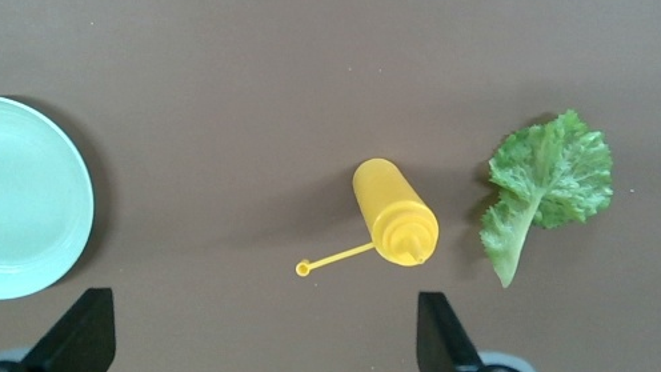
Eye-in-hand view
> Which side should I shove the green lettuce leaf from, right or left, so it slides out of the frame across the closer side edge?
left
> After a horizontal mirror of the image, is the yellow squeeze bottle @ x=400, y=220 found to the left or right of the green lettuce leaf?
right
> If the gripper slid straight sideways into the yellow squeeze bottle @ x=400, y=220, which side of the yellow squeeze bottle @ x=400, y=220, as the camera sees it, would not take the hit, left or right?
right
